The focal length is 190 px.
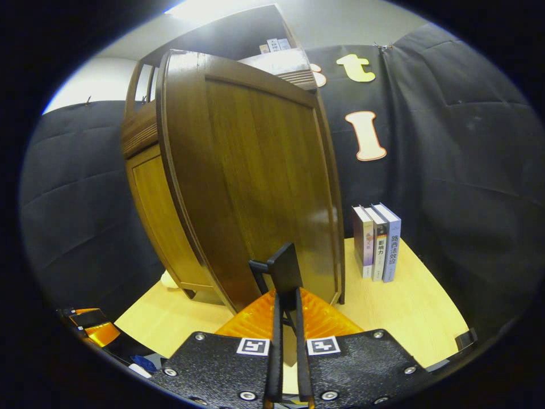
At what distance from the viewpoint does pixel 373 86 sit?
70.5cm

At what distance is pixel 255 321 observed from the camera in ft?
0.296

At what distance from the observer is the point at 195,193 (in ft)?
0.393

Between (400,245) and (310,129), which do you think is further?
(400,245)

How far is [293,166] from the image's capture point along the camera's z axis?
228 millimetres

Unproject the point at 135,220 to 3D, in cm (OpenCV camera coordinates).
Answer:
(-107.2, 13.0, 110.7)

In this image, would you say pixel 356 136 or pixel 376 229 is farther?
pixel 356 136

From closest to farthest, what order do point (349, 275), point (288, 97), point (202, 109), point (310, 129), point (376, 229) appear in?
point (202, 109)
point (288, 97)
point (310, 129)
point (376, 229)
point (349, 275)

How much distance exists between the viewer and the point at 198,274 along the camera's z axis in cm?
50.0

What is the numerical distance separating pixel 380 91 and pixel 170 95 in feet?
3.665

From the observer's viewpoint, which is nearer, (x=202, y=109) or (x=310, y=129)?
(x=202, y=109)

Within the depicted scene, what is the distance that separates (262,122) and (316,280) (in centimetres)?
28.5

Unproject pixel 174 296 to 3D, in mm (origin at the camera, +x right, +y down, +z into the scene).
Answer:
(-460, 464, 640)

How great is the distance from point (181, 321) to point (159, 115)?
2.338 ft

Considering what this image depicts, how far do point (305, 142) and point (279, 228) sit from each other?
5.96 inches

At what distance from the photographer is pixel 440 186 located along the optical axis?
1.673 feet

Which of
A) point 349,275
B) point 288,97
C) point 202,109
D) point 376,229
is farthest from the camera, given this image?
point 349,275

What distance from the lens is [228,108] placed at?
13.6cm

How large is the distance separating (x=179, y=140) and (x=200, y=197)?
0.049m

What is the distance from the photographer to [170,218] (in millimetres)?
440

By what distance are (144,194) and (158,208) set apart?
0.223ft

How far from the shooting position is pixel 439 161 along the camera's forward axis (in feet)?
1.618

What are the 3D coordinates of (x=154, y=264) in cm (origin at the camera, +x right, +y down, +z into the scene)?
(-97.9, 53.6, 117.3)
